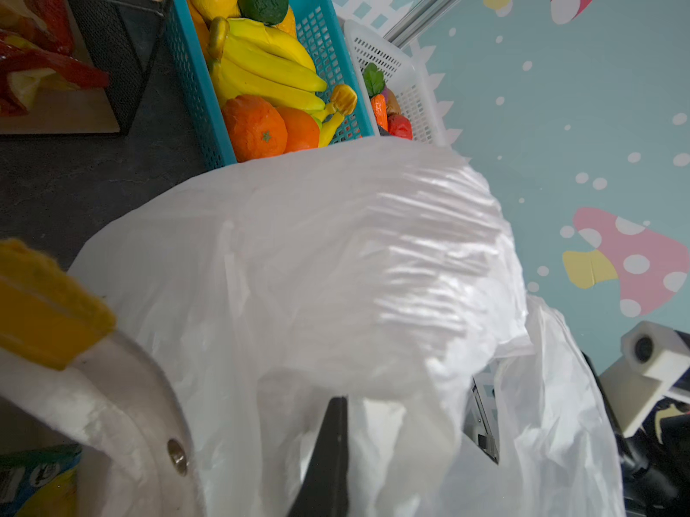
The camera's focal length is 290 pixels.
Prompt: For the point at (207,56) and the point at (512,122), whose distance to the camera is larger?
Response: Of the two, the point at (207,56) and the point at (512,122), the farther is the point at (512,122).

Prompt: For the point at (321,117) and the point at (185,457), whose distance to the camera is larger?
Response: Of the two, the point at (321,117) and the point at (185,457), the farther is the point at (321,117).

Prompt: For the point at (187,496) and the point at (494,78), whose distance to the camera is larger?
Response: Of the two, the point at (187,496) and the point at (494,78), the farther is the point at (494,78).

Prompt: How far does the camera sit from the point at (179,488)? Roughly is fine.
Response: The distance from the camera to the point at (179,488) comes out to 11 centimetres.

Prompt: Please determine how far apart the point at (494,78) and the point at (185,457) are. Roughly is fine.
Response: The distance from the point at (494,78) to the point at (185,457) is 70 centimetres.

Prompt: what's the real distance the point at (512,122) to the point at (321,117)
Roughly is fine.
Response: Measured in 3D, the distance from the point at (512,122) to the point at (321,117) is 39 centimetres.

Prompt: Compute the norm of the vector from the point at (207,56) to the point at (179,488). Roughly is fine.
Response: The segment joining the point at (207,56) and the point at (179,488) has a length of 37 centimetres.

